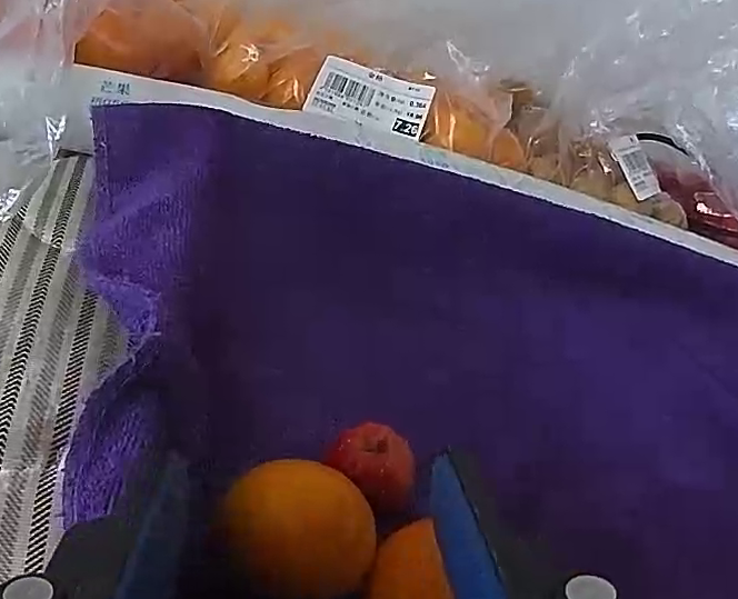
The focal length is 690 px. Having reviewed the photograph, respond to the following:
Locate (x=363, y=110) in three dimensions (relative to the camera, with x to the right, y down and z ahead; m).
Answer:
(-0.002, -0.090, 0.318)

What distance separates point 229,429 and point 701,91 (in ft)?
1.17

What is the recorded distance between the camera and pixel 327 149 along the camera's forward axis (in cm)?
24.3

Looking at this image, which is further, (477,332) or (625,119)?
(625,119)

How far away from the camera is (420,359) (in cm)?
22.2

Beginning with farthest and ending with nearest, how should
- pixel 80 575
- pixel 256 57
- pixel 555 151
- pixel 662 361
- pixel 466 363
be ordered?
1. pixel 555 151
2. pixel 256 57
3. pixel 662 361
4. pixel 466 363
5. pixel 80 575

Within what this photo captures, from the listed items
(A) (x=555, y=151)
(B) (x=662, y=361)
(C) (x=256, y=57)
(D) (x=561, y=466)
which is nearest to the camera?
(D) (x=561, y=466)

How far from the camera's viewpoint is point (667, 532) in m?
0.20

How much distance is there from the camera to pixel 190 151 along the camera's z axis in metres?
0.21

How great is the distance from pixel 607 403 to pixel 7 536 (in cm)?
20.0

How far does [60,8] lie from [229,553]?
15.2 cm

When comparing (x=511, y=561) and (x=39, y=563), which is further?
(x=39, y=563)

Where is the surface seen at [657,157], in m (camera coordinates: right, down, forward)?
(0.173, -0.083, 0.375)

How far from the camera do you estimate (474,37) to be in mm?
361

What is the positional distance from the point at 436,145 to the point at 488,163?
0.03m

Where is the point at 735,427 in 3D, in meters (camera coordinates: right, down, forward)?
(0.151, 0.052, 0.248)

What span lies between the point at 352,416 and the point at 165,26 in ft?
0.74

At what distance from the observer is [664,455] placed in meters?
0.23

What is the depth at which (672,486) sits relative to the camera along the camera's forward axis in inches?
8.52

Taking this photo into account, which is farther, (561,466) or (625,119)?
(625,119)

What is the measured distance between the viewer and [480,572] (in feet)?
0.29

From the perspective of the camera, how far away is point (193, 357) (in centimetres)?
14.9

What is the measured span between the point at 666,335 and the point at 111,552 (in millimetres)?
264
